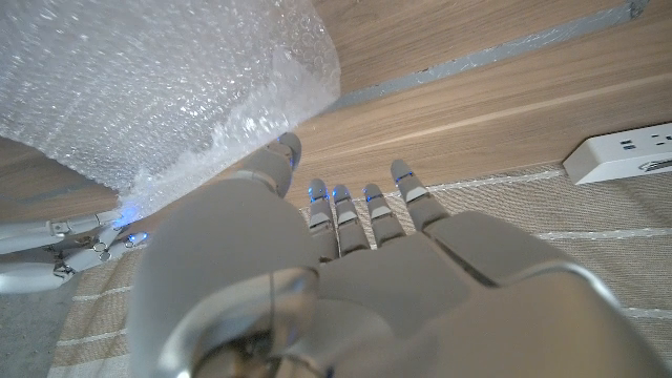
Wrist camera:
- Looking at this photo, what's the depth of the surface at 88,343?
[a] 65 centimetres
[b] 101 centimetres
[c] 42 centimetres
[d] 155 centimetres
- a
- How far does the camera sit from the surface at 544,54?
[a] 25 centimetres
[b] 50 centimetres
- a
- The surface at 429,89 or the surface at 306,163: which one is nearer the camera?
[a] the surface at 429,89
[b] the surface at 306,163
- a
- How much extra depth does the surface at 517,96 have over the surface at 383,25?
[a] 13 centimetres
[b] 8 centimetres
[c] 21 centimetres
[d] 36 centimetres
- b
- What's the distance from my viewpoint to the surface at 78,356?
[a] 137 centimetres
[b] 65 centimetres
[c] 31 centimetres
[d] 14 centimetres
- b
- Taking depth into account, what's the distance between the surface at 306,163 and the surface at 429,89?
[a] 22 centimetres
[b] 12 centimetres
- a
